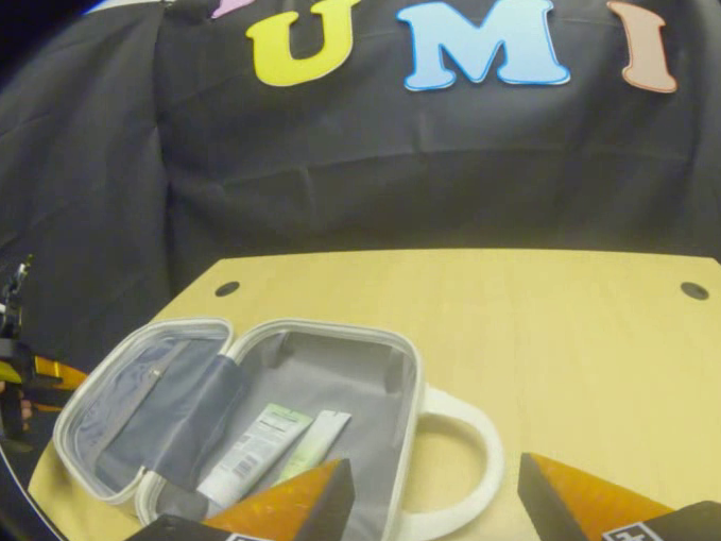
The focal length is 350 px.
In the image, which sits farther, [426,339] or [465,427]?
[426,339]

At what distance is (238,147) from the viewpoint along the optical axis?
2.836 feet

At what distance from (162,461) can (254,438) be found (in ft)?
0.324

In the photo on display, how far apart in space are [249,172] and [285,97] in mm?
246

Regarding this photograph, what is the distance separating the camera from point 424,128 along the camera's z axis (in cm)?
70.8

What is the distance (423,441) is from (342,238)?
2.197 ft

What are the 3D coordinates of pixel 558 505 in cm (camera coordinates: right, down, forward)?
(6.0, 8.1, 7.3)

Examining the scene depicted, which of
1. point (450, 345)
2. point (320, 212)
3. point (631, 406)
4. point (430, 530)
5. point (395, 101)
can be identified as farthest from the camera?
point (320, 212)

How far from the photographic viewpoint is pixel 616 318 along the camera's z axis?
1.269ft

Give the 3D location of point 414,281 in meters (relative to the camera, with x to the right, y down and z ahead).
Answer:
(0.090, 0.018, 0.579)

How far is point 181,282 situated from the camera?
1.069 m

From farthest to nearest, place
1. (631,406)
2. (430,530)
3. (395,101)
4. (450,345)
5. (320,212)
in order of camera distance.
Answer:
(320,212) > (395,101) > (450,345) > (631,406) > (430,530)

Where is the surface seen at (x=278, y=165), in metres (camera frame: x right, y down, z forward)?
(-0.215, -0.312, 0.854)

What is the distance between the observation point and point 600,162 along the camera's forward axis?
60.3 cm

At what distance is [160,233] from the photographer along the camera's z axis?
94.5cm

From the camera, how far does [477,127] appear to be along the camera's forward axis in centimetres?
67.0

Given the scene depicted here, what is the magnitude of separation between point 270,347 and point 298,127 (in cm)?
65.3

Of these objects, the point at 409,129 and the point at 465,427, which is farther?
the point at 409,129

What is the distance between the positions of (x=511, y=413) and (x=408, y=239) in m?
0.594

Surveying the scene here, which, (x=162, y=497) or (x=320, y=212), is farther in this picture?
(x=320, y=212)

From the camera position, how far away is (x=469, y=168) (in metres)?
0.713

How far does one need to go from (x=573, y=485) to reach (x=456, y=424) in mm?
200

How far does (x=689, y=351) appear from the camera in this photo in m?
0.289
